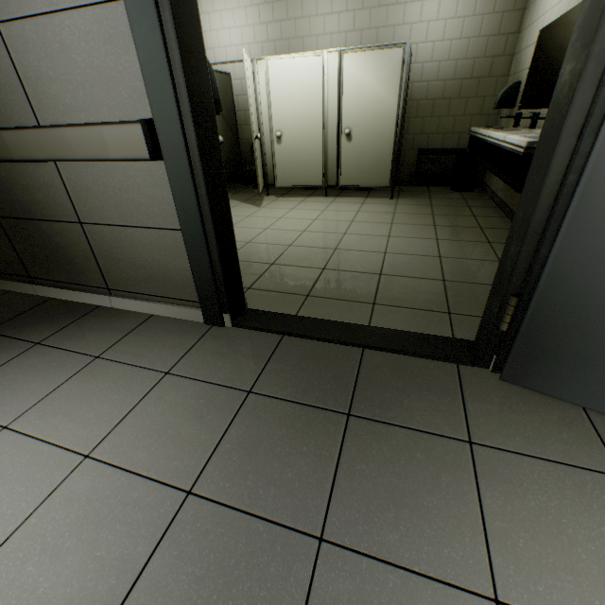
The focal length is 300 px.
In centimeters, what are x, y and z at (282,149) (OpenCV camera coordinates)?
(-33, -248, 491)

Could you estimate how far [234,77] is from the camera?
5.77 metres

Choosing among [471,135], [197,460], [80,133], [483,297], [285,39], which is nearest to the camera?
[197,460]

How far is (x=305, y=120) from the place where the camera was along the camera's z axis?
4.65 meters

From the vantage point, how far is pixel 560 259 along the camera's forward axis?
3.73 ft

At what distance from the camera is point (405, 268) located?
2.67 meters

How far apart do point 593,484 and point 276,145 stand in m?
5.17

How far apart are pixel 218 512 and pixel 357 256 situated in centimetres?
238

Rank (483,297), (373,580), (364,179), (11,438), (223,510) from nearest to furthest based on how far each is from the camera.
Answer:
1. (373,580)
2. (223,510)
3. (11,438)
4. (483,297)
5. (364,179)

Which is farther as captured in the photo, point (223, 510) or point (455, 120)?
point (455, 120)

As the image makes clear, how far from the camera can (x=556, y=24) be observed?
3.17m

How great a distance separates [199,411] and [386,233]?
2857 mm

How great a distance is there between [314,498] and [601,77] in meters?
1.66

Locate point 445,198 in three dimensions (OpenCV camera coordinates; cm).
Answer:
(229, -167, 484)

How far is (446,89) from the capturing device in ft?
16.1

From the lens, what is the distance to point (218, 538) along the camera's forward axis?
99cm

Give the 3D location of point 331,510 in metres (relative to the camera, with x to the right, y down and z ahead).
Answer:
(0.10, 0.72, 1.04)

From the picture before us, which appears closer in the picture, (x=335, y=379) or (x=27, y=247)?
(x=335, y=379)

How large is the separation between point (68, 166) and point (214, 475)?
1.90 metres

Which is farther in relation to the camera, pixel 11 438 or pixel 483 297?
pixel 483 297

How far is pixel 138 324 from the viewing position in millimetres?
2078

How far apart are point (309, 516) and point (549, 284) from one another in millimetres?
1251

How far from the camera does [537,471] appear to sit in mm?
1131
